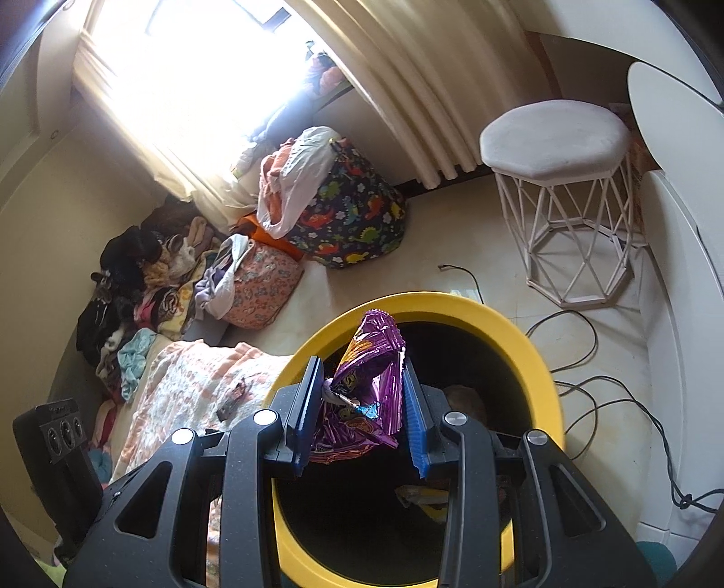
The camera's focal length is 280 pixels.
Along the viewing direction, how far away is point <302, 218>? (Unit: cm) 106.1
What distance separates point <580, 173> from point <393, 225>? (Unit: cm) 90.8
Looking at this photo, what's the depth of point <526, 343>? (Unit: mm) 160
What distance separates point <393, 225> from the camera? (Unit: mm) 1189
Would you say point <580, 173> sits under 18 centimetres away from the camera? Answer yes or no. No
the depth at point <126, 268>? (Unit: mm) 1338
